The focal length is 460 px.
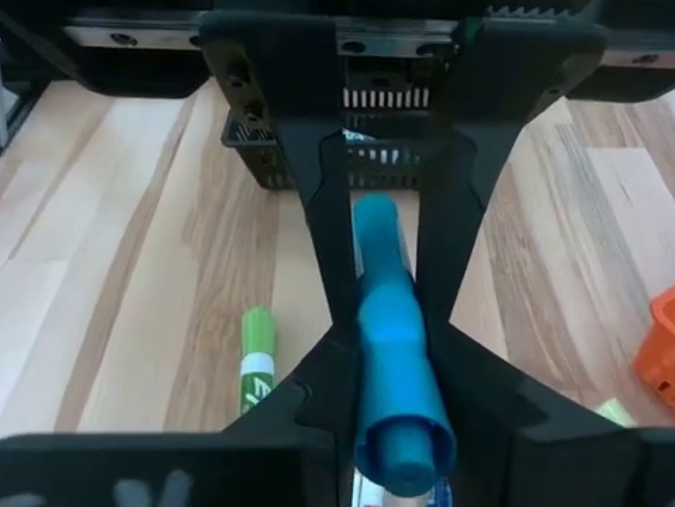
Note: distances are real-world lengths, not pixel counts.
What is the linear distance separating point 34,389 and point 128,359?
0.049m

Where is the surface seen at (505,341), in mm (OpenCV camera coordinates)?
(91, 48, 245)

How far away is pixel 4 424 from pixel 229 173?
0.649 feet

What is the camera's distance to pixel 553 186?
12.25 inches

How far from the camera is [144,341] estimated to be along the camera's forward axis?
25.6 centimetres

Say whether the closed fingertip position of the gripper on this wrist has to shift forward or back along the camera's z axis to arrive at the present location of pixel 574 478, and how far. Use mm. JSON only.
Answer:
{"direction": "back", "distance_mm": 63}

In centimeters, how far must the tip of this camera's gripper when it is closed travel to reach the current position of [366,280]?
1.6

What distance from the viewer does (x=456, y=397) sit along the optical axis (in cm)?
7.9

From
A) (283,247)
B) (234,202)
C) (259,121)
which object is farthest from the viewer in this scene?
(234,202)

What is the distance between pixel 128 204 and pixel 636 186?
1.148 feet

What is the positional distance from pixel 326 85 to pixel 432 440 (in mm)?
74

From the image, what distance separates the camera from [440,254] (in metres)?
0.109

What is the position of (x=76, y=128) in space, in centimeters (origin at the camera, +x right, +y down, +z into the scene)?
(-21.2, -10.1, 37.5)

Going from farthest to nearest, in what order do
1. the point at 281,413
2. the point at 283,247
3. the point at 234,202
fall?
the point at 234,202 → the point at 283,247 → the point at 281,413

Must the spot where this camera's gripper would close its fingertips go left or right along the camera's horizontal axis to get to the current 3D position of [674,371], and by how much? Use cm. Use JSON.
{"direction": "right", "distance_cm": 13.6}

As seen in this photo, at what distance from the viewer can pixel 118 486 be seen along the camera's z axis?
0.037 meters

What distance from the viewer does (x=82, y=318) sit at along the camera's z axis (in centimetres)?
26.6

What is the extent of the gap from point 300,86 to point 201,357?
185 millimetres

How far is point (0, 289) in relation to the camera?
0.282 metres

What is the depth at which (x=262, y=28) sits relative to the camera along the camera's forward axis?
9.3 centimetres

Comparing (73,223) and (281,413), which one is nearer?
(281,413)

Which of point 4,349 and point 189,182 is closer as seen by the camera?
point 4,349

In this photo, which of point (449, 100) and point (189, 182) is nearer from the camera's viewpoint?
point (449, 100)

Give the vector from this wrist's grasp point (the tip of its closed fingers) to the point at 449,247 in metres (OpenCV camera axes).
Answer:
(0.014, -0.021, 0.000)

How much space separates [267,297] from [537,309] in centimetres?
15.5

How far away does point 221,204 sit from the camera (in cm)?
31.6

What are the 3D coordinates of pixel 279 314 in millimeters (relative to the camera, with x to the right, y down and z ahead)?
(-33, 35, 262)
